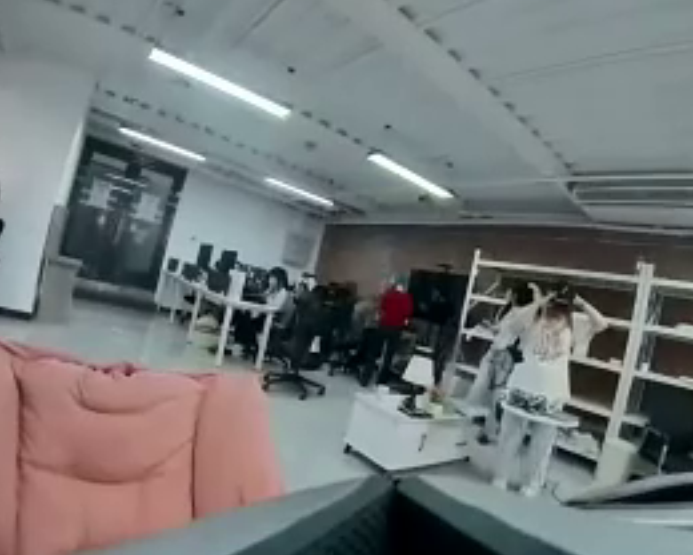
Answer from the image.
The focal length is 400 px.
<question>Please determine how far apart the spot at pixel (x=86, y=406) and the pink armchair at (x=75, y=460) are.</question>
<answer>10.4 cm</answer>
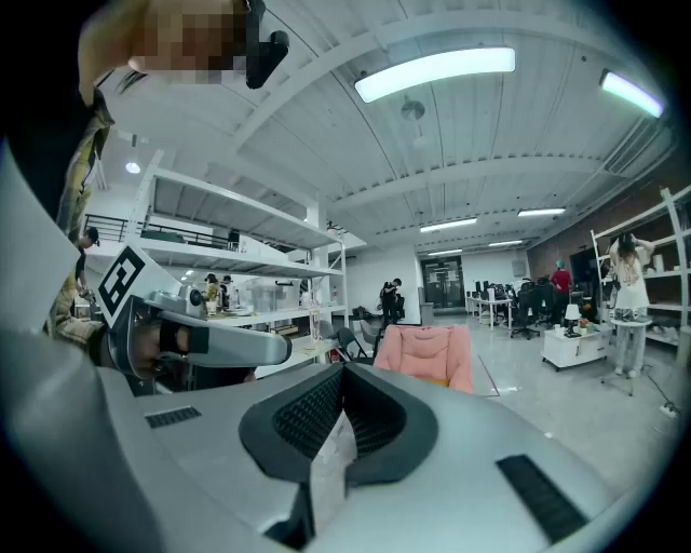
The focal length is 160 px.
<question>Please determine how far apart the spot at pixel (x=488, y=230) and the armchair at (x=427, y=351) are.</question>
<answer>534.2 cm</answer>
